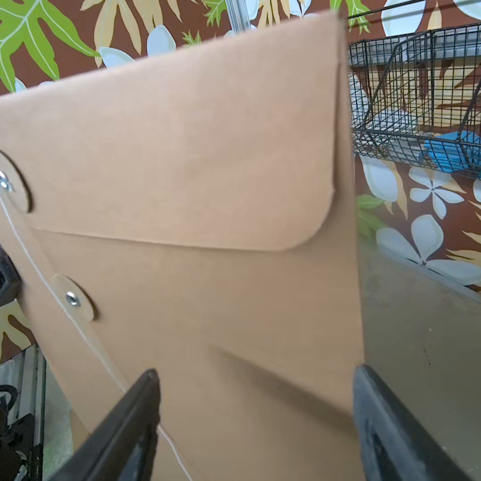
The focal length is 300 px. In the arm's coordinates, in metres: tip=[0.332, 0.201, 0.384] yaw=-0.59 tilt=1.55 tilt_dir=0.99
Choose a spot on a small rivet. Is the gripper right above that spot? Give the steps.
Small rivet: pixel (0, 175)
Where the gripper would land: (257, 384)
Error right in the image ≈ -0.098 m
Error up in the image ≈ 0.060 m
Image right, in the arm's axes = (cos(yaw), sin(yaw)) = (cos(-0.59), sin(-0.59)) = (0.831, -0.556)
Image up, in the arm's axes = (-sin(yaw), cos(yaw)) = (0.556, 0.831)
Move = error right × image right + error up × image up = -0.098 × (0.831, -0.556) + 0.060 × (0.556, 0.831) = (-0.048, 0.104) m
Target = tip + move = (0.332, 0.201) + (-0.048, 0.104) = (0.284, 0.305) m
Distance to move = √((-0.048)² + 0.104²) = 0.115 m
Lined up (within 0.02 m)? 0.115 ≥ 0.02, so no
